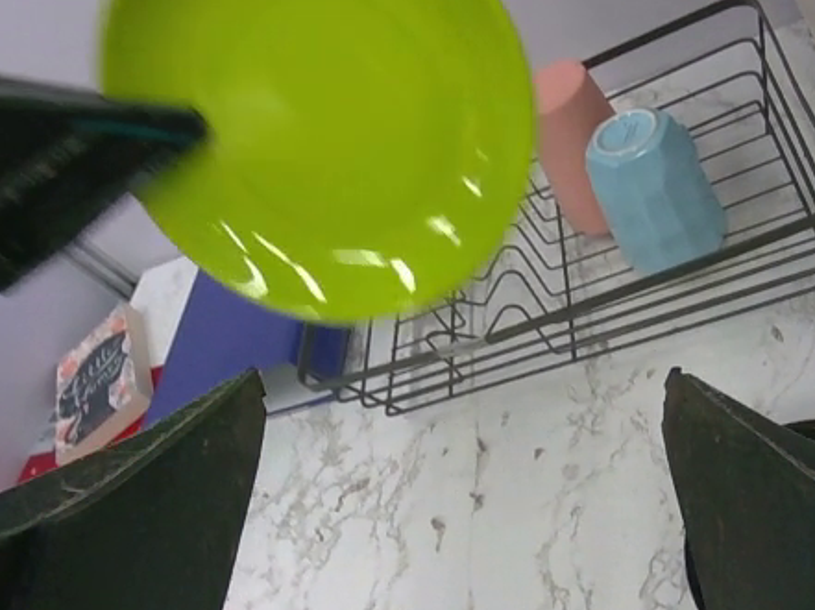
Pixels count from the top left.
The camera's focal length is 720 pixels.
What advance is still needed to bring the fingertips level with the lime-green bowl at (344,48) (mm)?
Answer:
About 137 mm.
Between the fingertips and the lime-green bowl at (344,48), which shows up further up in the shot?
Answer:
In the shot, the lime-green bowl at (344,48) appears further up.
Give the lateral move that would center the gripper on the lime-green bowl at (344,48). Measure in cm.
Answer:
For the lime-green bowl at (344,48): 3.9 cm left.
